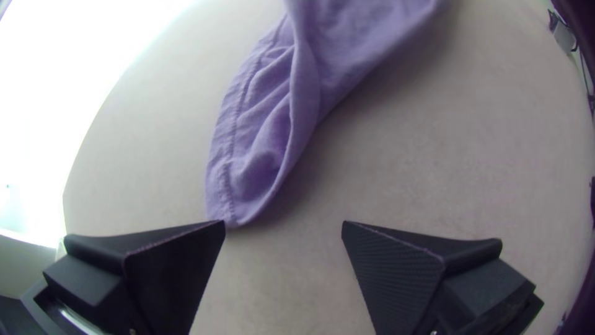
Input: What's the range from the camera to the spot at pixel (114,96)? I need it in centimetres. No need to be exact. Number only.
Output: 28
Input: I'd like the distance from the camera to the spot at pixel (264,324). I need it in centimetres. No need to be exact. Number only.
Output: 11
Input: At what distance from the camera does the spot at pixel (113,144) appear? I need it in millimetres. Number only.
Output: 228
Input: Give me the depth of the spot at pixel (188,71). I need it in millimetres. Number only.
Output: 208
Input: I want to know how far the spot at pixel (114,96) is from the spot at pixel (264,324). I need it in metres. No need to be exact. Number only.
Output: 0.41
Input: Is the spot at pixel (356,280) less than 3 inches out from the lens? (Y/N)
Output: N
